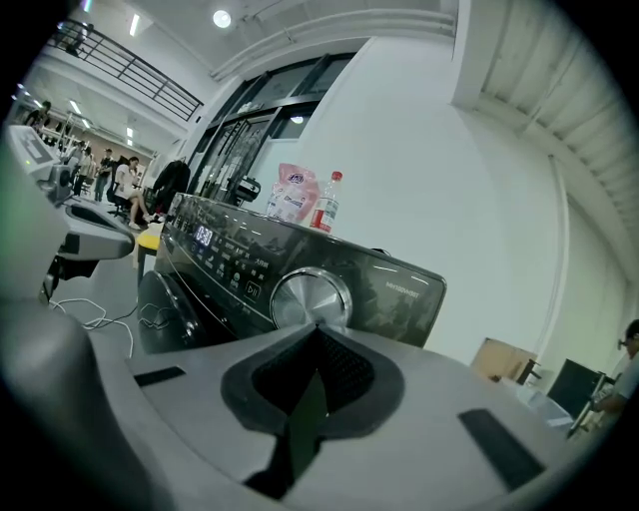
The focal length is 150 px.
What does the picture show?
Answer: A fisheye view over a gripper shows a dark appliance with a silver knob and a lit display, in a large white room with people in the background.
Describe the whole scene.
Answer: A gripper is in front of a dark appliance panel with a round silver knob, and a pink package and a bottle stand on top of it. Behind it are a white wall, dark-framed windows and a railing on an upper level. Several people are in the background on the left, and part of another person is visible at the right edge.
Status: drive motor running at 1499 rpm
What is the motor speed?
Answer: The drive motor is running at 1499 rpm.
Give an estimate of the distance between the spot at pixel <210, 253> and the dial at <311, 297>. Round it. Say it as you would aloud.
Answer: six inches
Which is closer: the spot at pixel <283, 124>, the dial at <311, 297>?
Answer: the dial at <311, 297>
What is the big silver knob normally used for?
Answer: It is normally turned to choose a setting or program on the appliance.
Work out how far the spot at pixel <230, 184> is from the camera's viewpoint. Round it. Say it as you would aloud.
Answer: thirty-four inches
